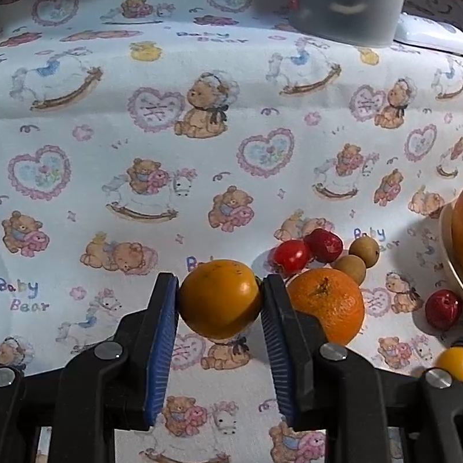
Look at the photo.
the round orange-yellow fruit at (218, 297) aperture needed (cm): 2.8
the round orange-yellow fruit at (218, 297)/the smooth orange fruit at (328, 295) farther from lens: smooth orange fruit
